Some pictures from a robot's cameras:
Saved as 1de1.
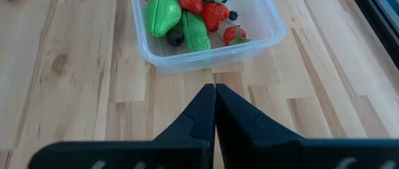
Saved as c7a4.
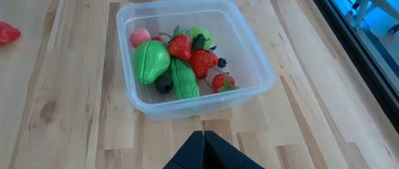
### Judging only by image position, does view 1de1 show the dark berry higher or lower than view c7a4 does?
Higher.

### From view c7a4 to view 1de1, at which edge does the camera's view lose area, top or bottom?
Top.

